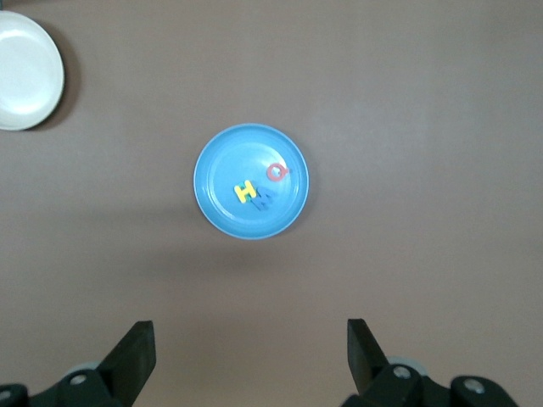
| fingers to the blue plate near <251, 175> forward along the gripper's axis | 42.6 cm |
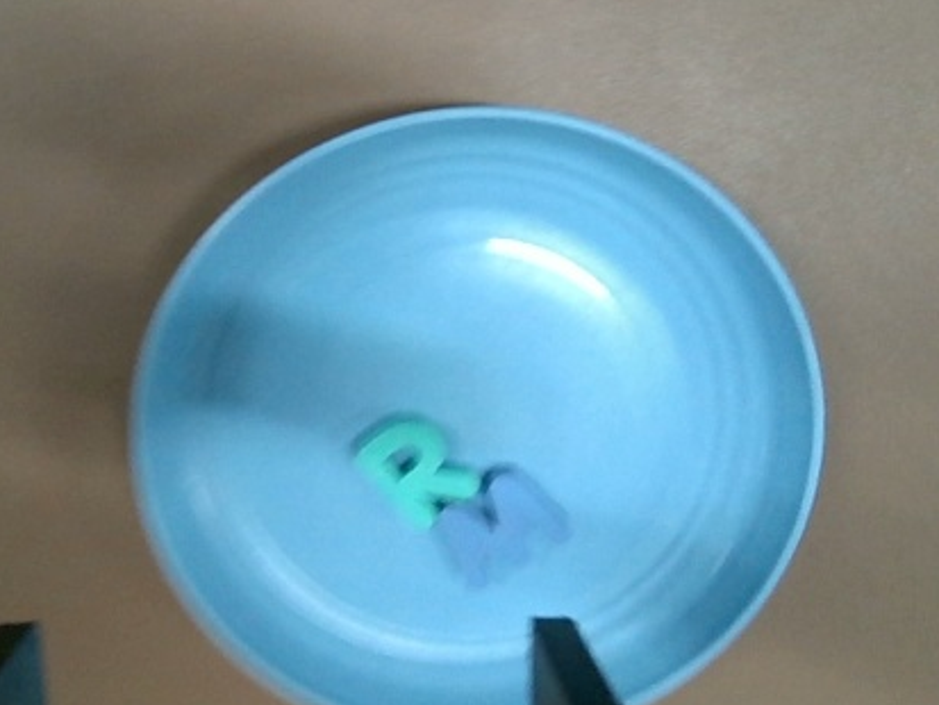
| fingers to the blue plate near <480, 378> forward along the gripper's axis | 10.8 cm |
